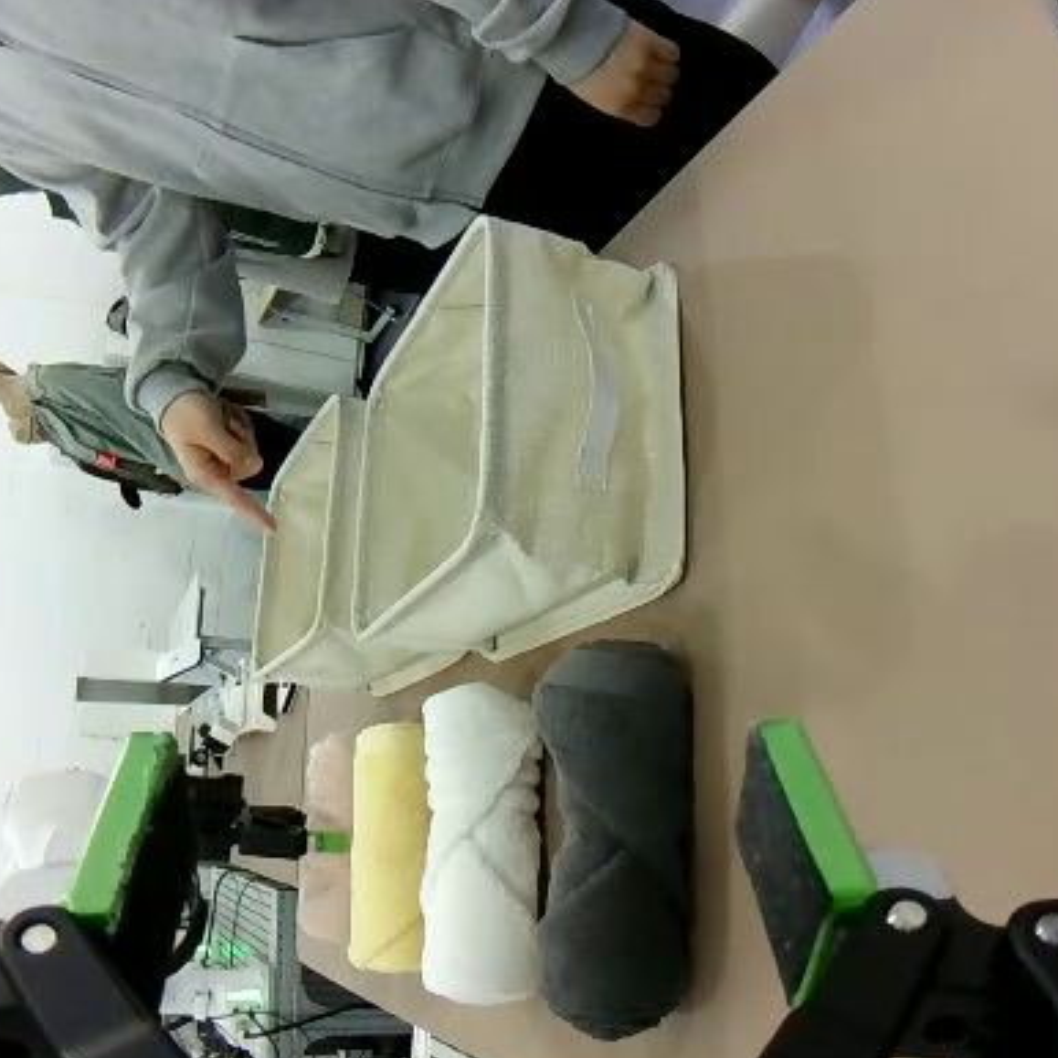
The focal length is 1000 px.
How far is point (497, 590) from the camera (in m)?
0.583
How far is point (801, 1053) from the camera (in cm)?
7.6
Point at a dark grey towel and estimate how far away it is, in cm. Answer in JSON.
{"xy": [612, 705], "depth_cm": 50.7}
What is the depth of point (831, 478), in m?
0.462
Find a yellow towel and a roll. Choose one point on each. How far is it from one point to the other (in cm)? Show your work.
Yellow towel: pixel (387, 851), depth ≈ 78.6 cm
Roll: pixel (486, 842), depth ≈ 61.7 cm
Difference across the image ≈ 10.8 cm
Depth difference = 78.6 - 61.7 = 16.9 cm
Straight-line distance = √(difference across the image² + depth difference²) = √(10.8² + 16.9²) = 20.1 cm
